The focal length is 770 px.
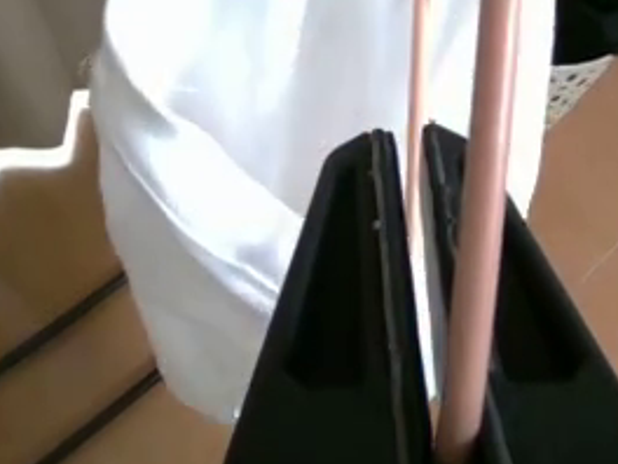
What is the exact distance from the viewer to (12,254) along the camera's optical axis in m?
1.277

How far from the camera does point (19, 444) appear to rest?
1159 mm

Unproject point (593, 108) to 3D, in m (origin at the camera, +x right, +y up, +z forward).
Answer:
(0.559, 0.243, 1.467)

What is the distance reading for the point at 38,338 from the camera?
3.982ft

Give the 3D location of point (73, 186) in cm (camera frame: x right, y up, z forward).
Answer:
(-40.2, 8.1, 133.2)

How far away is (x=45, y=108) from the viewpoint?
1.270 m

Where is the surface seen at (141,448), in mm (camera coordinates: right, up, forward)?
(-246, -318, 1164)

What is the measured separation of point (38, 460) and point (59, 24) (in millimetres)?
654

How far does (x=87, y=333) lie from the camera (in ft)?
4.029

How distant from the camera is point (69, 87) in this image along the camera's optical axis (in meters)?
1.314

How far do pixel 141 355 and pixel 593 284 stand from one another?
759 millimetres

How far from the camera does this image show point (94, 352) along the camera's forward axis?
3.994 ft

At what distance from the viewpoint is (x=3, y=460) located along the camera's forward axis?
1149mm

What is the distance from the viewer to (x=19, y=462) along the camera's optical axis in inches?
45.18
